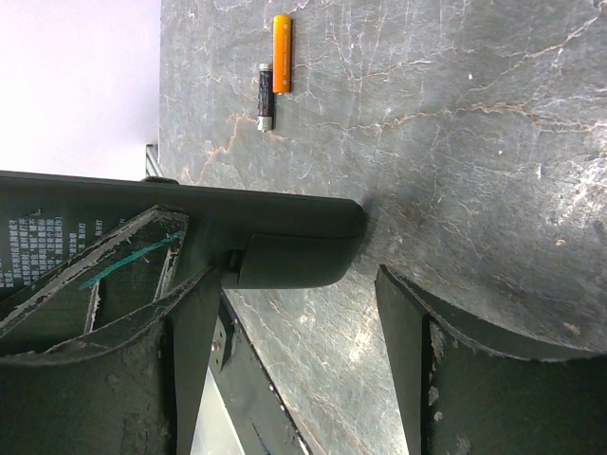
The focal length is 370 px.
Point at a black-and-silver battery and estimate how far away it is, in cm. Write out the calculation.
Position in the image: (266, 95)
Endpoints: (266, 63), (266, 130)
Size in the image = 130 - 63 = 67 px
Physical size ≈ 4.1 cm
Depth = focal length · physical size / size in the image = 370 · 4.1 / 67 = 22.6 cm
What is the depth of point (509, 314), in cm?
12.6
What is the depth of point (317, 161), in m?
0.21
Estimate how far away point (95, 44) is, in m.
0.49
